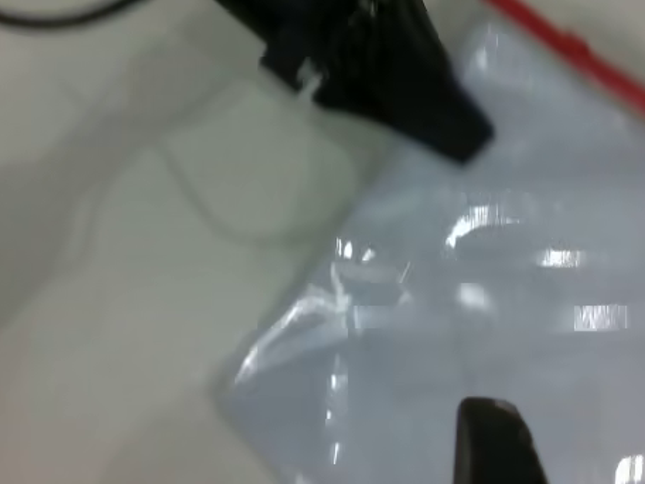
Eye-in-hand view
(1) what is distance of the spot at pixel 31,78 to the camera
Solution: 21.5 inches from the camera.
(2) Estimate the distance from the camera to the spot at pixel 316,306.
Solution: Around 15.8 inches.
(3) Tell me the distance between the spot at pixel 31,78 and the spot at pixel 316,306.
Solution: Best guess: 10.6 inches.
(4) Depth reading at the spot at pixel 419,330?
Solution: About 14.8 inches from the camera.
